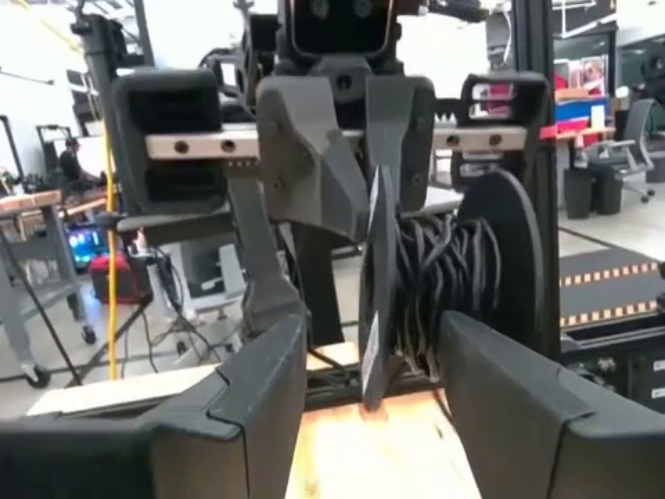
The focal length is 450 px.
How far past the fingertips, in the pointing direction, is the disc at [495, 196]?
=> 2.2 centimeters
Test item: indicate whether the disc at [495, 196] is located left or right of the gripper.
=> Right
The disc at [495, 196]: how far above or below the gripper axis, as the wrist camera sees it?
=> Up by 2.9 centimeters
